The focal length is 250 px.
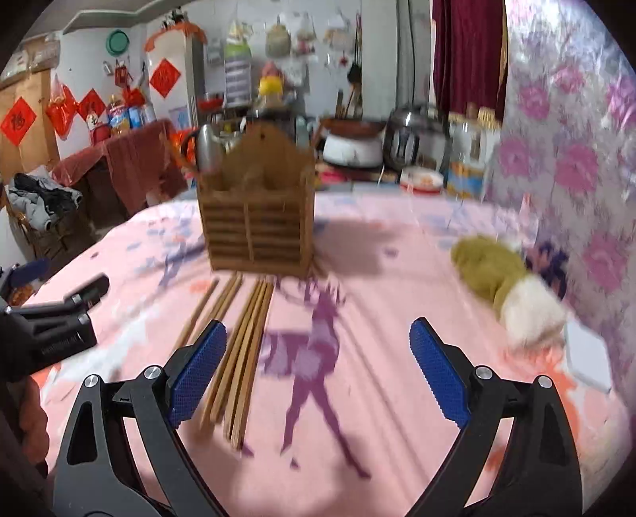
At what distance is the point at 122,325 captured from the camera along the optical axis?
222mm

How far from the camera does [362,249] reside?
373mm

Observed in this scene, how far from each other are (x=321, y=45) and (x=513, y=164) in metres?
2.144

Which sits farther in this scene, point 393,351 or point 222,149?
point 222,149

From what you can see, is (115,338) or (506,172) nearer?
(115,338)

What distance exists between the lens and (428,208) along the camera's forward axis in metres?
0.508

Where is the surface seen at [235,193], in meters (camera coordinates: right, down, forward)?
(-0.099, -0.073, 0.275)

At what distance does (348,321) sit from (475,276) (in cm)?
17.3

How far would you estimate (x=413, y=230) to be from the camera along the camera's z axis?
433 millimetres

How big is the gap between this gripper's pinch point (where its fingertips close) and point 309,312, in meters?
0.138

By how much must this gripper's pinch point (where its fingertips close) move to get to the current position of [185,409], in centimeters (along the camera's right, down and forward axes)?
(-4.5, 1.5, -6.9)

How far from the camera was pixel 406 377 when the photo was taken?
7.35 inches

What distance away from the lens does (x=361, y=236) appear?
1.344 feet

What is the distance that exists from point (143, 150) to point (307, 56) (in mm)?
1655

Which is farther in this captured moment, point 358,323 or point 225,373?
point 358,323

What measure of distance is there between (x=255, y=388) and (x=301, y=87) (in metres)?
2.418

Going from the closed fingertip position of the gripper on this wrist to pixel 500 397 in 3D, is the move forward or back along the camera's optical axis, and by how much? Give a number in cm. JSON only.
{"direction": "back", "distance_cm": 8.1}

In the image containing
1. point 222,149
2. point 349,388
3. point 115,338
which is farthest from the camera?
point 222,149

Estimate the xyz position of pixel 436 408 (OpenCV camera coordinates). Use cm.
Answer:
(9.8, 12.7, 15.6)

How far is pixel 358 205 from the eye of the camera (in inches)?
20.38

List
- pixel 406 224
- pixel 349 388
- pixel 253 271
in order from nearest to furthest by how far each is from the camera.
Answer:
pixel 349 388 → pixel 253 271 → pixel 406 224

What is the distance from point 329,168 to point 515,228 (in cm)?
65.8

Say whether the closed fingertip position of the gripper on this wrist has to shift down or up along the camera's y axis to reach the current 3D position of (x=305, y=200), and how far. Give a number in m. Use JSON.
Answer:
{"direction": "up", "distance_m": 0.097}

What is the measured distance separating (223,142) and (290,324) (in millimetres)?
902

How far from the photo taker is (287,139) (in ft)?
0.961

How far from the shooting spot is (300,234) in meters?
0.290

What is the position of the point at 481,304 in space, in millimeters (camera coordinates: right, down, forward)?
(211, 64, 260)
